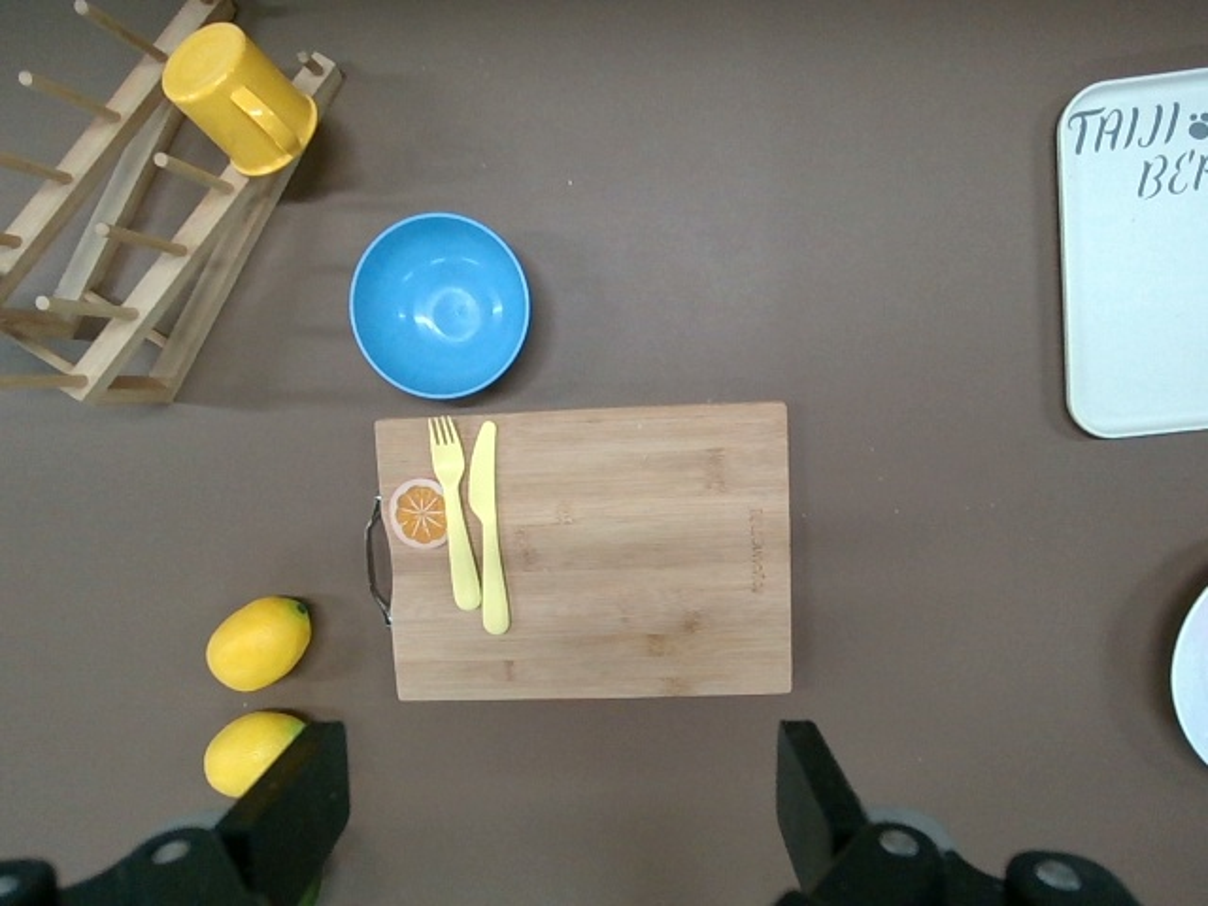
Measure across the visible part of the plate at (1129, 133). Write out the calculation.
Actual size ≈ 26.5 cm
Opposite edges: (1132, 80), (1132, 435)
Size in pixels = 435 - 80 = 355 px
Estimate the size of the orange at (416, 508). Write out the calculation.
Actual size ≈ 5.5 cm
Opposite edges: (414, 480), (420, 548)
Size in pixels = √((420 - 414)² + (548 - 480)²) = 68 px
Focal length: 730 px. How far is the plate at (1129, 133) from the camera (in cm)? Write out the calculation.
Distance from the camera = focal length × actual size / size in pixels = 730 × 26.5 / 355 = 54.5 cm
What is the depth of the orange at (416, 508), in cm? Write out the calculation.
Distance from the camera = focal length × actual size / size in pixels = 730 × 5.5 / 68 = 59.0 cm
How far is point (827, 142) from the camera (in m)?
0.557
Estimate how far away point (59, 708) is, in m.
0.644
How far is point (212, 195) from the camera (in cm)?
52.6
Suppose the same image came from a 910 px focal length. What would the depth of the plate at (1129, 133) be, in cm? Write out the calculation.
Distance from the camera = focal length × actual size / size in pixels = 910 × 26.5 / 355 = 67.9 cm
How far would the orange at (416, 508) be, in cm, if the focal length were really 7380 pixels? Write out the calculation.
Distance from the camera = focal length × actual size / size in pixels = 7380 × 5.5 / 68 = 596.9 cm
